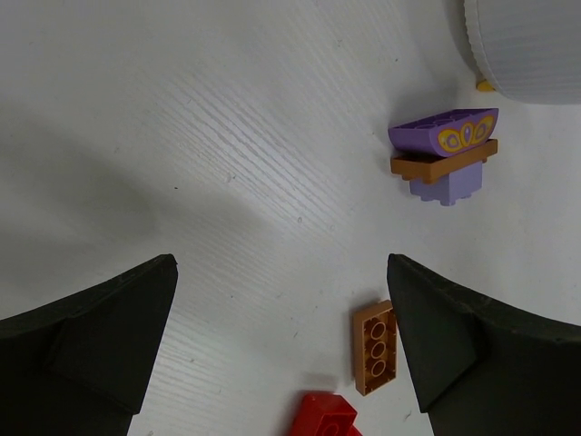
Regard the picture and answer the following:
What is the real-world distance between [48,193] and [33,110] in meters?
0.031

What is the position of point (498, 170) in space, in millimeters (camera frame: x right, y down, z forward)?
(168, -43, 287)

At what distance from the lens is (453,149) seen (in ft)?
0.675

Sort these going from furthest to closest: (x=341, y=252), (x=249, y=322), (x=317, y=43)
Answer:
(x=341, y=252)
(x=249, y=322)
(x=317, y=43)

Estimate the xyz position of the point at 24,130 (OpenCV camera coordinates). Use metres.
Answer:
(-0.100, -0.035, 0.132)

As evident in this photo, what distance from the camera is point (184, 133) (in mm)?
160

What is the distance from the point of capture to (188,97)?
157 millimetres

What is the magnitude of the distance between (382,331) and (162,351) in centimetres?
14.5

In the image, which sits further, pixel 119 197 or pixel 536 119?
pixel 536 119

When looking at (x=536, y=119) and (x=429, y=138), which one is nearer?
(x=429, y=138)

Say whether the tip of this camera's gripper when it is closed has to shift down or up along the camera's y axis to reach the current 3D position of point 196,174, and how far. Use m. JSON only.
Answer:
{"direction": "up", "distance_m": 0.039}

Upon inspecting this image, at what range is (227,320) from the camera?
194 millimetres

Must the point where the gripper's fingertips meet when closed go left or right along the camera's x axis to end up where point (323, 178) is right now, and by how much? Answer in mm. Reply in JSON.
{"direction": "right", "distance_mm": 23}

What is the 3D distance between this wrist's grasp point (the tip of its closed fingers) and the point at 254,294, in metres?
0.057

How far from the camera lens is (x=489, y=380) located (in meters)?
0.073

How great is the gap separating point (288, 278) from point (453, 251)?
0.495ft

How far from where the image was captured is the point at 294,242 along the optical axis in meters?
0.204

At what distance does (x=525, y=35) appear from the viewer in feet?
0.602

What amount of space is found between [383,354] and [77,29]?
255 mm

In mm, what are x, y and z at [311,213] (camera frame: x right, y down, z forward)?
(11, -6, 205)

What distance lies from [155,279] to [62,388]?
0.180 ft

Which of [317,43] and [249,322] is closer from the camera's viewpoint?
[317,43]

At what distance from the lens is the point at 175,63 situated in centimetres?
15.1

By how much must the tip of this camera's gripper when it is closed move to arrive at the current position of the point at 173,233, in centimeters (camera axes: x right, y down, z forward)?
(-5.1, -1.1, 1.9)

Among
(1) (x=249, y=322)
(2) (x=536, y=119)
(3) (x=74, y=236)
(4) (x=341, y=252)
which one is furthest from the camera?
(2) (x=536, y=119)

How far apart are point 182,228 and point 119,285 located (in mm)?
65

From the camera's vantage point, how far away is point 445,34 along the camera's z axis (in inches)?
8.80
